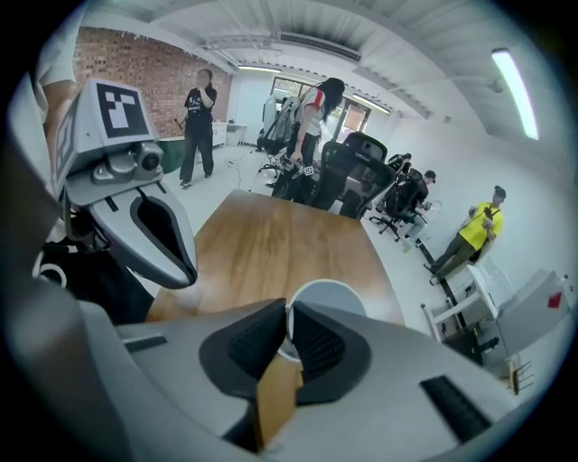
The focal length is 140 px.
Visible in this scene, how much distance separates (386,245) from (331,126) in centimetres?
442.4

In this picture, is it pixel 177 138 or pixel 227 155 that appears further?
pixel 227 155

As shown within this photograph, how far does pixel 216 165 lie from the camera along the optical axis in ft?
8.626

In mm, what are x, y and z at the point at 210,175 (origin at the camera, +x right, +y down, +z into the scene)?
(-1403, -981, 2222)

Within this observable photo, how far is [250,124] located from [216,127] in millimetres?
1215

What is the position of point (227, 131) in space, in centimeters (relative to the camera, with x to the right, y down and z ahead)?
(-199.0, -323.0, 373.0)

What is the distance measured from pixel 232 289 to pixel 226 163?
10.782 feet

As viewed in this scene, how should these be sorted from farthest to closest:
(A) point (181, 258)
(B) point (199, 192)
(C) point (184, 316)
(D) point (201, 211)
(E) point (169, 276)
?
(B) point (199, 192), (D) point (201, 211), (C) point (184, 316), (A) point (181, 258), (E) point (169, 276)

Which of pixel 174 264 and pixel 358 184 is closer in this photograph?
pixel 174 264

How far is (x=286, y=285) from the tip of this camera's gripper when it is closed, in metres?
0.202

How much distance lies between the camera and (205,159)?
1.953 meters

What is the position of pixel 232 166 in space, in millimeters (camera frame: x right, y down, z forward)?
(-1215, -1385, 2755)

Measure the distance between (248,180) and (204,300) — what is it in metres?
2.462

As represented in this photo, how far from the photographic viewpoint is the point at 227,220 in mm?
397

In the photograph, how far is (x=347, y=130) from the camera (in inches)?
154.51

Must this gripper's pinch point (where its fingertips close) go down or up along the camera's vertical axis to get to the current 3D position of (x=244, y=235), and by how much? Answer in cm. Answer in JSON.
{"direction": "up", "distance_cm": 3.3}

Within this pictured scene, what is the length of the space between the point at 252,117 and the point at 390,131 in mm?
4472

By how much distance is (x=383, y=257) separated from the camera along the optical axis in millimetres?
1646

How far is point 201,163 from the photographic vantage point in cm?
257.9

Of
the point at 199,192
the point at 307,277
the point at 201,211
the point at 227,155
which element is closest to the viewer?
the point at 307,277

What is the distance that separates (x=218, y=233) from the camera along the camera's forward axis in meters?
0.352

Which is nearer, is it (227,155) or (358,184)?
(358,184)

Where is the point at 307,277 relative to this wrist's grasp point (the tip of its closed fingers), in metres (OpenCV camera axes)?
(0.056, 0.067, 0.217)

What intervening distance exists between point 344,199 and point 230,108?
4931mm

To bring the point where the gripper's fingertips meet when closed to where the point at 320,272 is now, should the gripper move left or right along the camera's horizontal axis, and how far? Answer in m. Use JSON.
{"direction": "right", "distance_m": 0.093}

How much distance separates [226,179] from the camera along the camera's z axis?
89.23 inches

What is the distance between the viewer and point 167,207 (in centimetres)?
11.4
